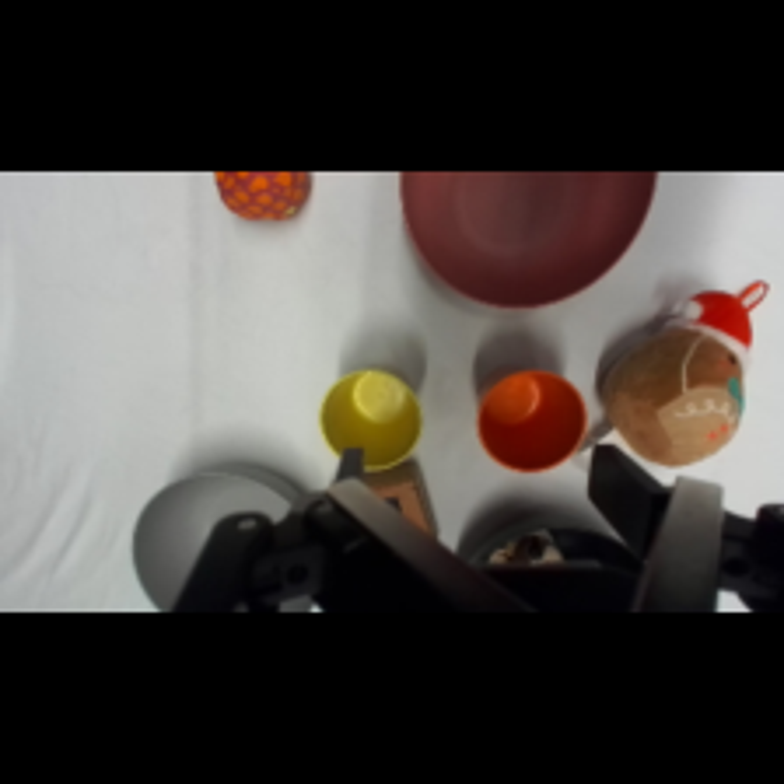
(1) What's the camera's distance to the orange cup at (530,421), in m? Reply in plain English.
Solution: Relative to the camera, the orange cup at (530,421) sits at a depth of 0.381 metres.
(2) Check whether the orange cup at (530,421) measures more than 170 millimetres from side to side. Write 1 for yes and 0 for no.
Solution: 0
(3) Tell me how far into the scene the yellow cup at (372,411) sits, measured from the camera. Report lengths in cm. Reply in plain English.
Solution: Along the camera's viewing axis, the yellow cup at (372,411) is 39.5 centimetres out.
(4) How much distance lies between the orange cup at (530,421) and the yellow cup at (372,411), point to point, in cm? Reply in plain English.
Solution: Straight-line distance, the orange cup at (530,421) to the yellow cup at (372,411): 14.3 centimetres.
